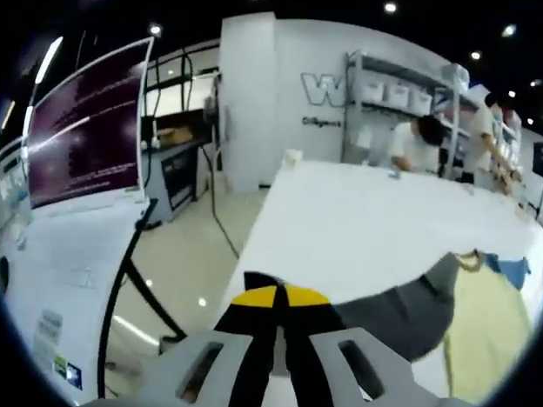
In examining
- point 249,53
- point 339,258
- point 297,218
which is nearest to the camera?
point 339,258

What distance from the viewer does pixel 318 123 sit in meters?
2.30

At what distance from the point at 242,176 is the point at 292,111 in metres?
1.14

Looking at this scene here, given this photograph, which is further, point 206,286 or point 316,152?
point 316,152

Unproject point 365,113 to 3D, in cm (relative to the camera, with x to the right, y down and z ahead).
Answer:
(126.8, -123.5, 208.3)

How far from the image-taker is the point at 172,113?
270.2 centimetres

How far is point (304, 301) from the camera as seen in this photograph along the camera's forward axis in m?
0.08

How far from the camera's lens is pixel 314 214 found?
0.44m

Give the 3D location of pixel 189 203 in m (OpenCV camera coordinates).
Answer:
(-1.003, -0.007, 2.107)

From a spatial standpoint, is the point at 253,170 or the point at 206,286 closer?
the point at 206,286

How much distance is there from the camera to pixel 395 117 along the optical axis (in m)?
2.00

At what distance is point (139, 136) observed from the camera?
175mm

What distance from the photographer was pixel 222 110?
1.97 metres

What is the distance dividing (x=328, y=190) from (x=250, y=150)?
196.0 cm

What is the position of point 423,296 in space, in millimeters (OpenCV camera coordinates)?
(239, 147, 190)

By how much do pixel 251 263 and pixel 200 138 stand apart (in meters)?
2.11

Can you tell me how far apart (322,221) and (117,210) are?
39.0 centimetres

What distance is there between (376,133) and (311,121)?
3.279 ft

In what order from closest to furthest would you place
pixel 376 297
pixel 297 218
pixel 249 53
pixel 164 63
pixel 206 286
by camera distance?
pixel 376 297
pixel 297 218
pixel 206 286
pixel 249 53
pixel 164 63

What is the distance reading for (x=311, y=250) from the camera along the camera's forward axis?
1.061 ft

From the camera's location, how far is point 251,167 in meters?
2.46

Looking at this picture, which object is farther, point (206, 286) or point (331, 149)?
point (331, 149)

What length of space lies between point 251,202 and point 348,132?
5.096 ft
